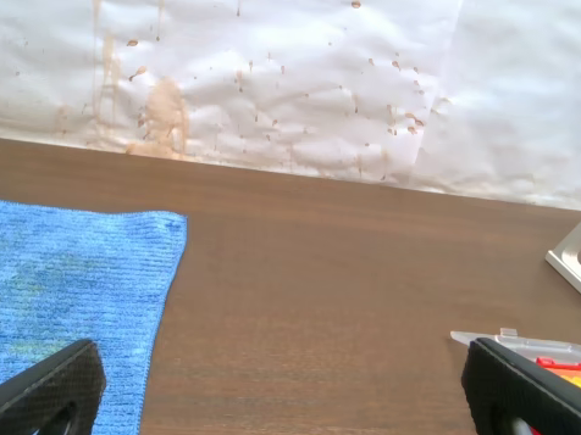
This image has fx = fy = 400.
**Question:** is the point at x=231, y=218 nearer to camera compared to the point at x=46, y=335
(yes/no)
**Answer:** no

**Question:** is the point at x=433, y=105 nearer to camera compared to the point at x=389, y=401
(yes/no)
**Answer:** no

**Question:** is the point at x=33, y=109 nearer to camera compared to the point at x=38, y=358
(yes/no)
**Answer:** no

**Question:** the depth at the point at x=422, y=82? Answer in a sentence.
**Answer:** I'd say 57.2 cm.

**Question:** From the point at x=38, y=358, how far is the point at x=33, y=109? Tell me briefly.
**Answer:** Approximately 42.5 cm.

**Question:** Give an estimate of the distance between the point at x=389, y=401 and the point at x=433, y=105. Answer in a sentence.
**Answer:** It comes to 44.4 cm.

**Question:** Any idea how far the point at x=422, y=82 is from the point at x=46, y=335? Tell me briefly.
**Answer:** Close to 54.6 cm.

